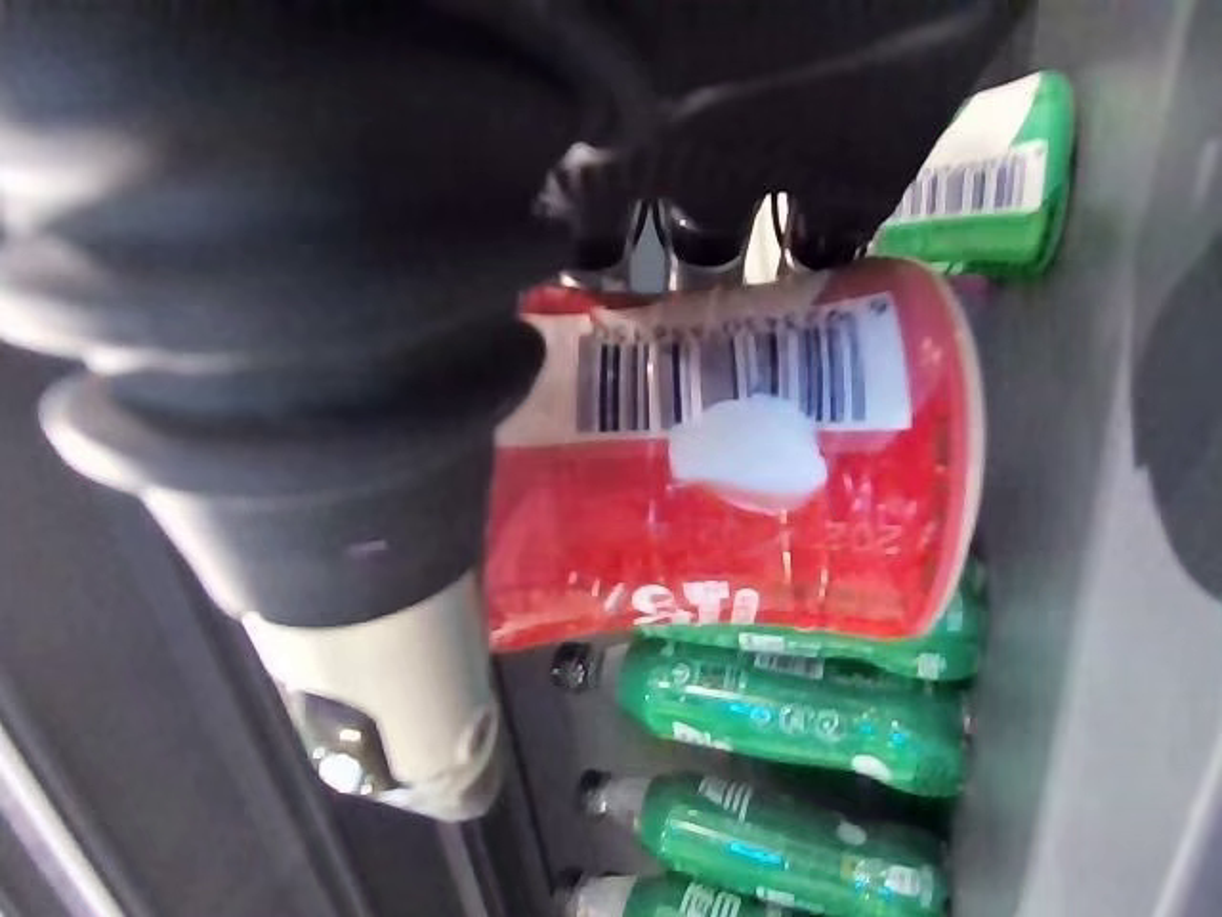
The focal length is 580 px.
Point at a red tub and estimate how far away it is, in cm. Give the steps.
Pixel: (745, 480)
Opposite edges: (728, 291), (737, 621)
Apparent span = sqrt((737 - 728)^2 + (621 - 291)^2) = 330 px
True span ≈ 5.6 cm
Depth = focal length * true span / apparent span = 580 * 5.6 / 330 = 9.8 cm
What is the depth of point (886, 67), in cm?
6.1
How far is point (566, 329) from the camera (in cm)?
9.7
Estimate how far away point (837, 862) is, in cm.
27.4
